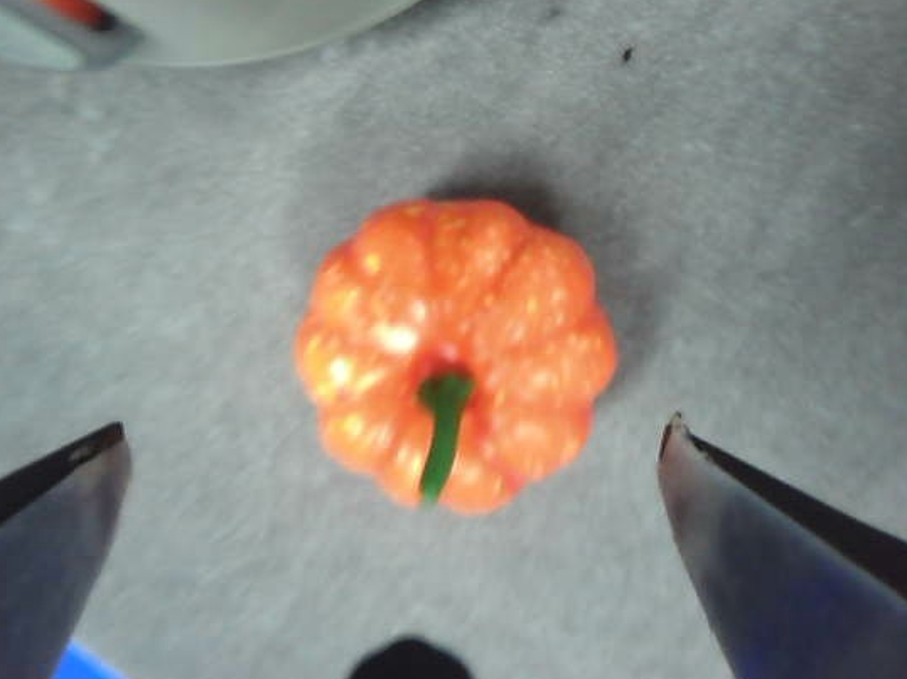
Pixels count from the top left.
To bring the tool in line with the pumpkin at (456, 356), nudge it right.
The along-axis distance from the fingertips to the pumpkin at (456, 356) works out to 0.05 m.
